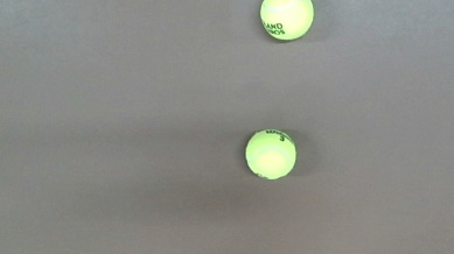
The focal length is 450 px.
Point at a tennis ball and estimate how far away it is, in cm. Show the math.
Location: (286, 12)
Endpoints: (260, 13), (313, 13)
Size in the image = 313 - 260 = 53 px
True size: about 6.6 cm
Depth = focal length * true size / size in the image = 450 * 6.6 / 53 = 56.0 cm
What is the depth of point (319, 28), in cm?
61.5
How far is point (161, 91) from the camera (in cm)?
64.2
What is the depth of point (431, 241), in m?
0.67
